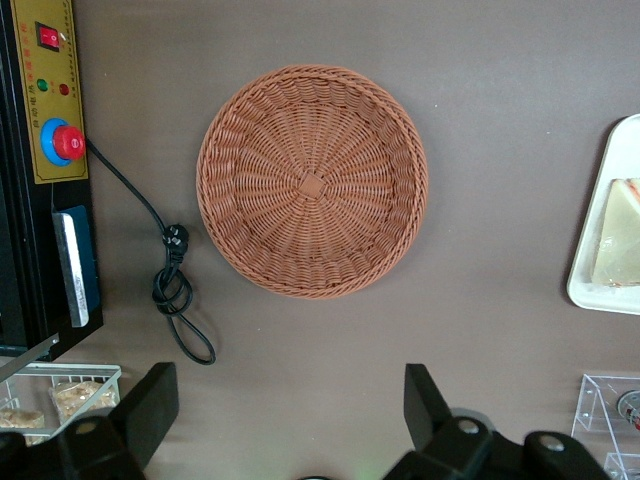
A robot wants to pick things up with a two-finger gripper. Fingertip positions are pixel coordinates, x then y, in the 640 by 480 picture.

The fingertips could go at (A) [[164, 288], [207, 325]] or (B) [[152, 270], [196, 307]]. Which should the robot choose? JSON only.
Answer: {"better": "B", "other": "finger_hits_object"}

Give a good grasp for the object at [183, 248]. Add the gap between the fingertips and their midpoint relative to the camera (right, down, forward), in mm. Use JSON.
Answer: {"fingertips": [[154, 269], [199, 298]], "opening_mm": 79, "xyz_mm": [-218, 58, 579]}

